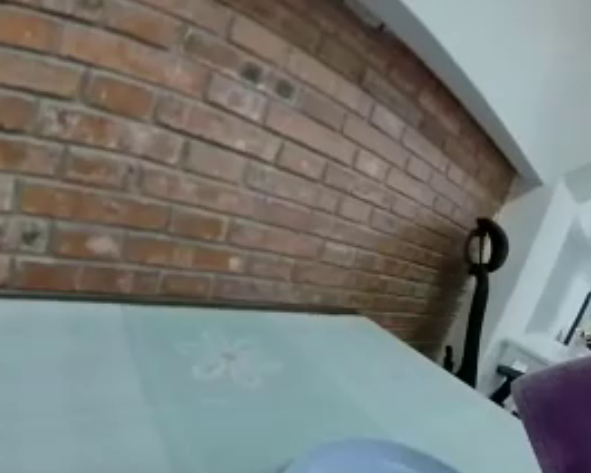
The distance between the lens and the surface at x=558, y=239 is 126.0 centimetres.
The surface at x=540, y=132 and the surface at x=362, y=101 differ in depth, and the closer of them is the surface at x=362, y=101.
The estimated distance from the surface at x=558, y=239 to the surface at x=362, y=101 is 119.3 centimetres.
